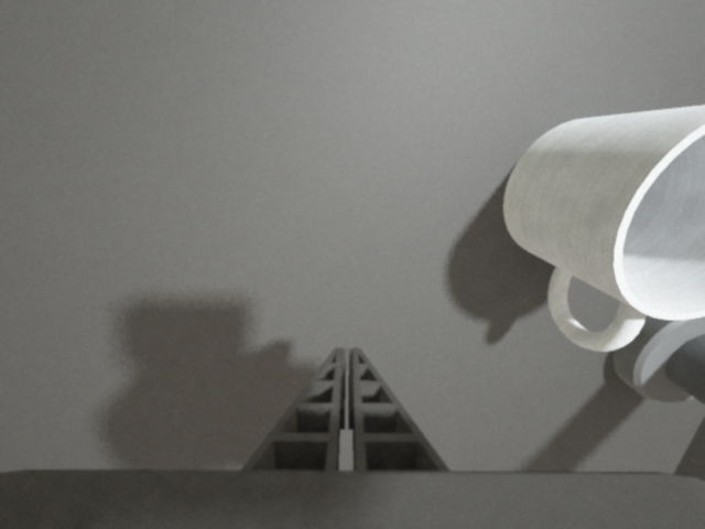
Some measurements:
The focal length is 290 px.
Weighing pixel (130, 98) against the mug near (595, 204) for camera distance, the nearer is the mug near (595, 204).
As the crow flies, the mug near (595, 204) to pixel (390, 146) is 0.10 metres.
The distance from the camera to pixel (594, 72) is 0.16 metres.
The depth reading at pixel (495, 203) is 0.18 metres.
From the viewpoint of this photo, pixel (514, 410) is 0.25 metres away.
